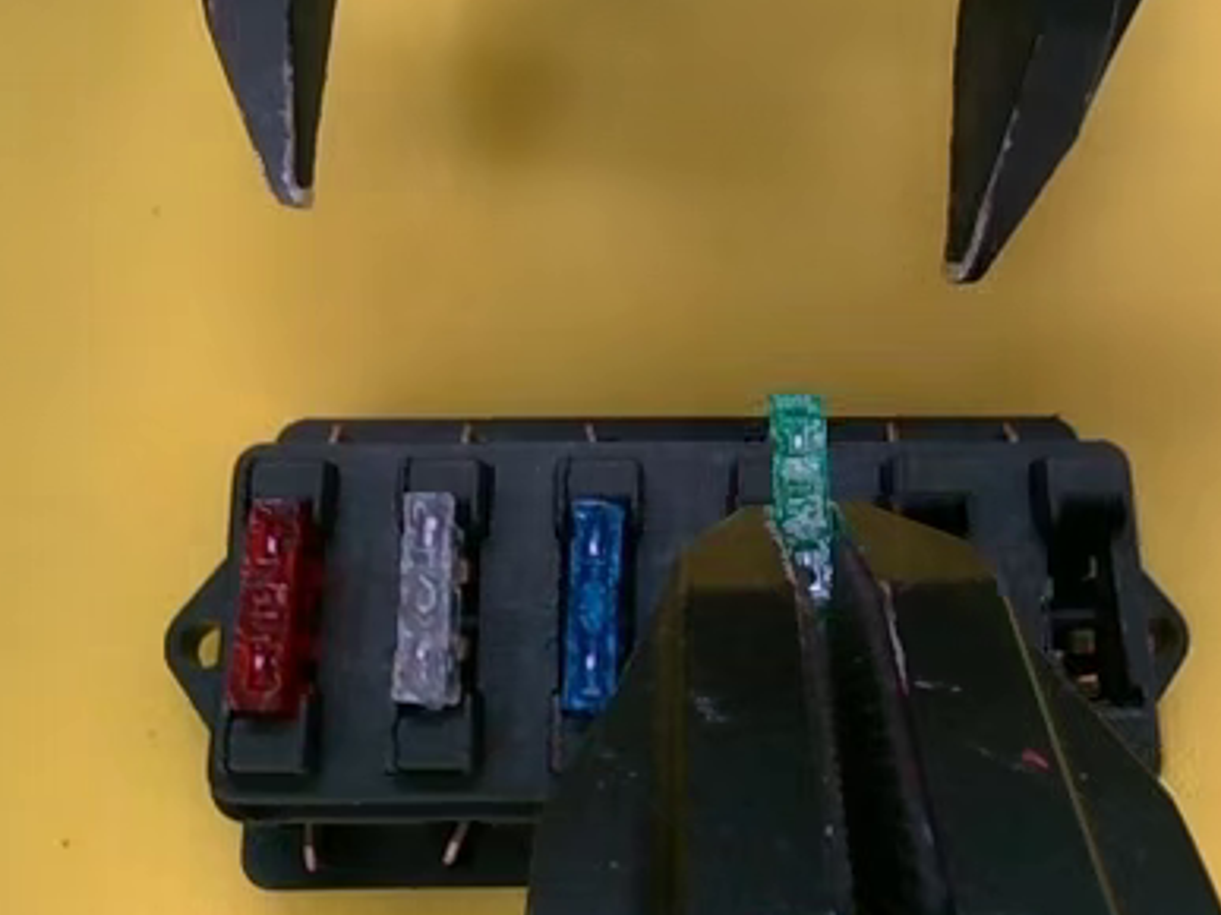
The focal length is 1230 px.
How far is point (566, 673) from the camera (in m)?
0.112
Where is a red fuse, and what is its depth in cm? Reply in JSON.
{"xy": [269, 667], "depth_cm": 11.1}
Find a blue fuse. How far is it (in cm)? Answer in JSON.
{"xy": [591, 619], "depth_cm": 11.3}
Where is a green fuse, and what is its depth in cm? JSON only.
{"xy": [802, 509], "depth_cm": 9.6}
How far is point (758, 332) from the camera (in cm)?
15.5
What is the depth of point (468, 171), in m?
0.159
